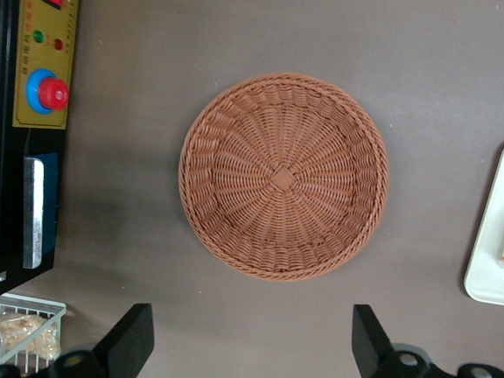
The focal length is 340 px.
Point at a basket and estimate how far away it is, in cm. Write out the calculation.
Location: (284, 173)
Opposite edges: (178, 177), (388, 177)
Size in pixels = 388 - 178 = 210 px
True size: about 29.4 cm
Distance from the camera = focal length * true size / size in pixels = 340 * 29.4 / 210 = 47.6 cm
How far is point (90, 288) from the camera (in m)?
0.60
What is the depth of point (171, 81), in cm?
51.2
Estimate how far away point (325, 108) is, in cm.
47.7
